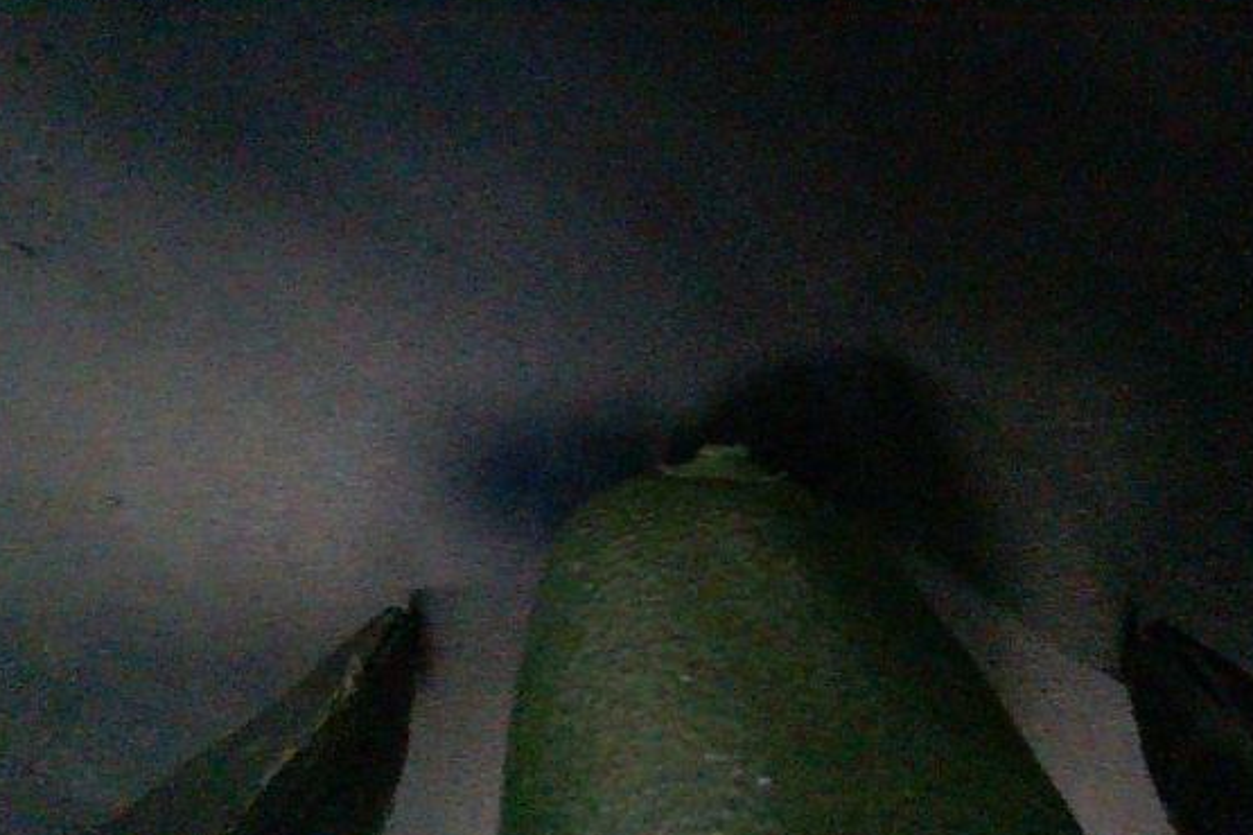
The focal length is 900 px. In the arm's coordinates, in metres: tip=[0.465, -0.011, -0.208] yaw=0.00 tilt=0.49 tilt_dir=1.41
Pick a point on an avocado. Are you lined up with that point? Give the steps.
Avocado: pixel (766, 800)
Where the gripper would land: (768, 647)
Error right in the image ≈ -0.008 m
Error up in the image ≈ 0.002 m
Image right, in the arm's axes = (cos(yaw), sin(yaw)) = (cos(0.00), sin(0.00)) = (1.000, 0.000)
Image up, in the arm's axes = (-sin(yaw), cos(yaw)) = (0.000, 1.000)
Move = error right × image right + error up × image up = -0.008 × (1.000, 0.000) + 0.002 × (0.000, 1.000) = (-0.008, 0.002) m
Goal = tip + move = (0.465, -0.011) + (-0.008, 0.002) = (0.457, -0.009) m
Distance to move = √((-0.008)² + 0.002²) = 0.008 m
Lined up (within 0.02 m)? 0.008 < 0.02, so yes
